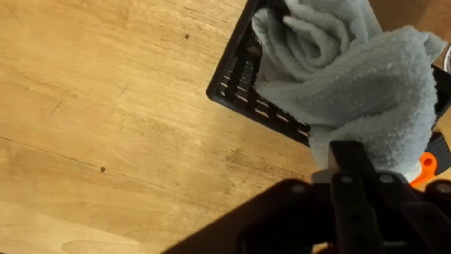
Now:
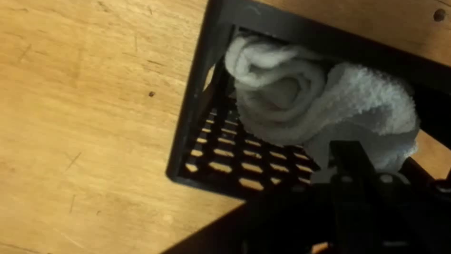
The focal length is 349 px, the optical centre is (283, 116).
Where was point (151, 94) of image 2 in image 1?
[186, 36]
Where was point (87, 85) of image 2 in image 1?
[135, 26]
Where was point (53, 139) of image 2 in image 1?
[107, 71]
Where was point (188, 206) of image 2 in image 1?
[214, 133]
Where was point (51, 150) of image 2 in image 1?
[105, 81]
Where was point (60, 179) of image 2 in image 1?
[112, 106]
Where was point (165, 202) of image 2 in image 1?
[196, 128]
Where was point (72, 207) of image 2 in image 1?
[121, 129]
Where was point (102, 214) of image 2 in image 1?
[145, 136]
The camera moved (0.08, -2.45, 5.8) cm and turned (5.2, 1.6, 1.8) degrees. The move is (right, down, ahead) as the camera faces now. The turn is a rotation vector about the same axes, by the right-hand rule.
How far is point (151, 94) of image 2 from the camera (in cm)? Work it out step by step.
Match in image 1: (186, 36)
Lens distortion: small
Without the rotation = (186, 36) rotated by (-5.2, -1.6, -1.8) degrees = (175, 71)
Disparity in x = 175 - 151 = 24 px
Pixels from centre = 175 - 283 = -108 px
Depth = (focal length * move right - pixels from centre * move ahead) / disparity = (349 * 0.08 - (-108) * 5.8) / 24 = (27.92 - (-626.4)) / 24 = 654.32 / 24 = 27.3 cm
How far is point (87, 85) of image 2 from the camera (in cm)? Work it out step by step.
Match in image 1: (135, 26)
Lens distortion: small
Without the rotation = (135, 26) rotated by (-5.2, -1.6, -1.8) degrees = (124, 63)
Disparity in x = 124 - 87 = 37 px
Pixels from centre = 124 - 283 = -159 px
Depth = (focal length * move right - pixels from centre * move ahead) / disparity = (349 * 0.08 - (-159) * 5.8) / 37 = (27.92 - (-922.2)) / 37 = 950.12 / 37 = 25.7 cm
